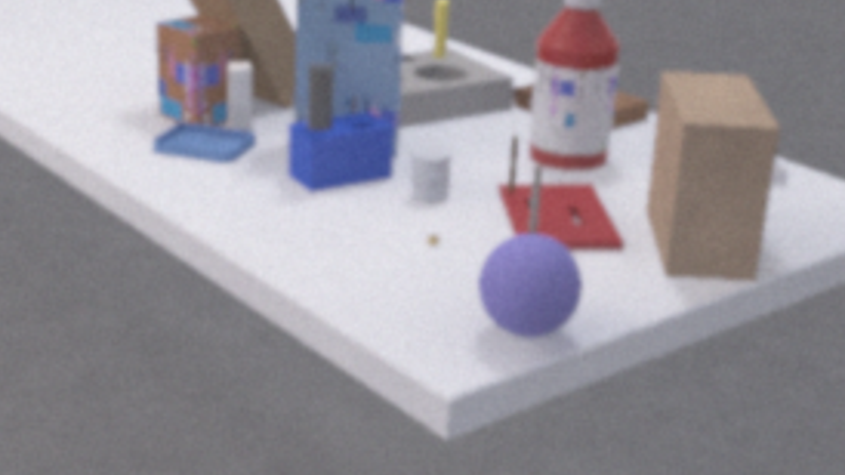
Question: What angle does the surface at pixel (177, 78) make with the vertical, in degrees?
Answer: roughly 0 deg

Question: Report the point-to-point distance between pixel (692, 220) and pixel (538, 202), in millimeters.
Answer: roughly 116 mm

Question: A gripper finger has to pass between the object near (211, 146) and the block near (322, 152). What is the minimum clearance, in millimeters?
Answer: roughly 56 mm

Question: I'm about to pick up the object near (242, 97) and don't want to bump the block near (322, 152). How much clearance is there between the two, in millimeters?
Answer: roughly 102 mm

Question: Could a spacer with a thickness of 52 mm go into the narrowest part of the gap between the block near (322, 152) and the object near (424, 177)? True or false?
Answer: false

